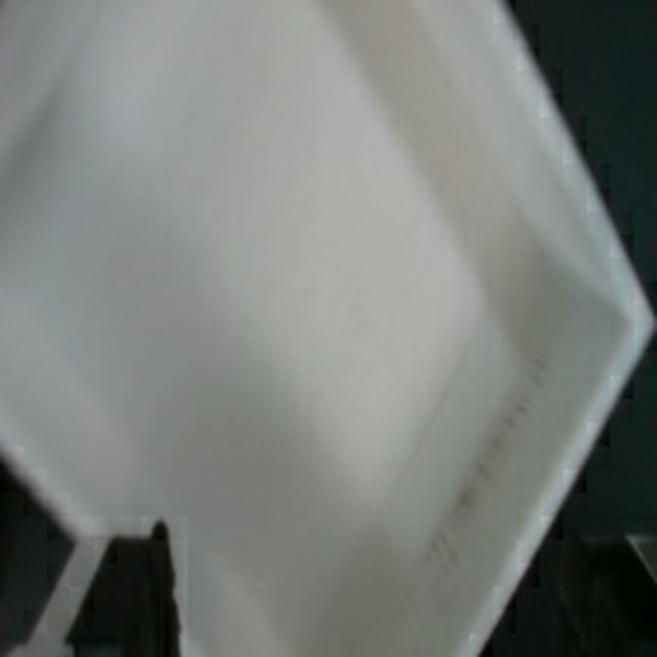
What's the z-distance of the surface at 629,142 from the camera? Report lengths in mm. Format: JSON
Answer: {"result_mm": 201}
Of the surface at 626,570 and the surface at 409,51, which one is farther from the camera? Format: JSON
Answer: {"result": "surface at 409,51"}
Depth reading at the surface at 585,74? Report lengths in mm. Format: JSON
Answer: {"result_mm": 195}
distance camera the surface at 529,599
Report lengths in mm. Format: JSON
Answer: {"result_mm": 225}
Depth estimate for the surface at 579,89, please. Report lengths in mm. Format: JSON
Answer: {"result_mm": 195}
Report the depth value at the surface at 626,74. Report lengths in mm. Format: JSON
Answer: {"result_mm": 198}
